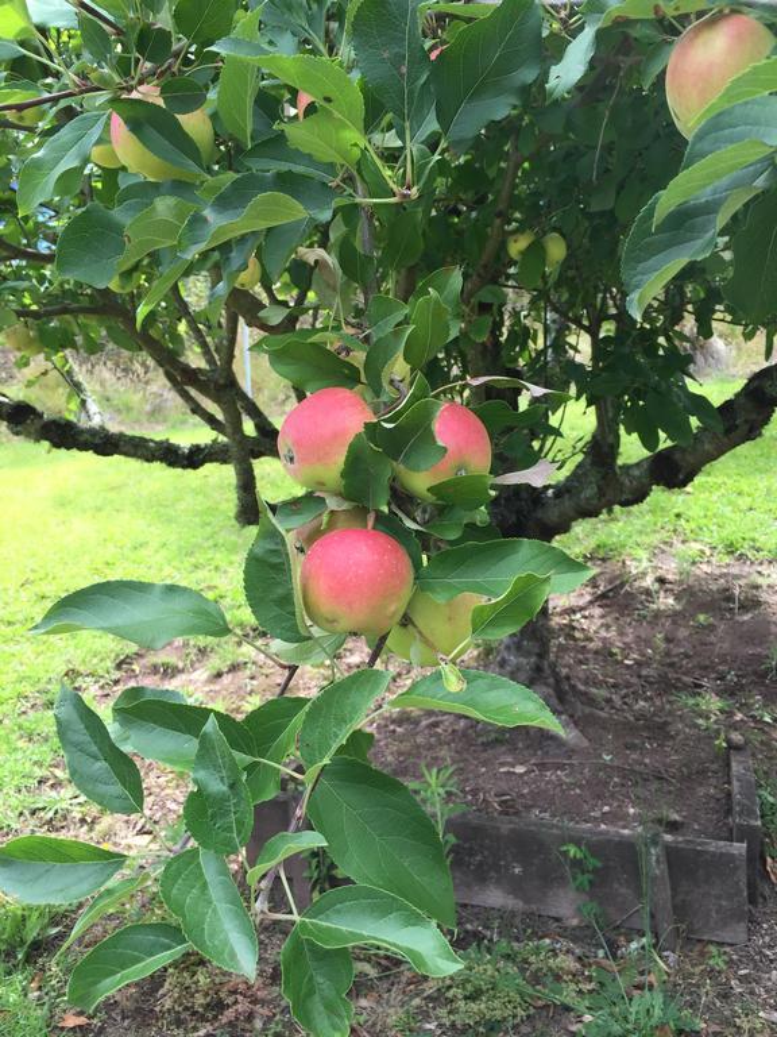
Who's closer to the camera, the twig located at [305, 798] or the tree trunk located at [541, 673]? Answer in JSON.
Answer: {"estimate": "twig"}
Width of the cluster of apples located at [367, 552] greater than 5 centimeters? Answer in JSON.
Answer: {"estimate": true}
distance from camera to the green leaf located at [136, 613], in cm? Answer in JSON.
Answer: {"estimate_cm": 79.5}
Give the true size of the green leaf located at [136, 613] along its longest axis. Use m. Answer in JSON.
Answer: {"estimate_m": 0.104}
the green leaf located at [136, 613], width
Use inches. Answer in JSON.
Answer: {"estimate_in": 1.5}
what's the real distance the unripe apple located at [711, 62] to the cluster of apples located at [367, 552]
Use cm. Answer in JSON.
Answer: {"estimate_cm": 36.8}
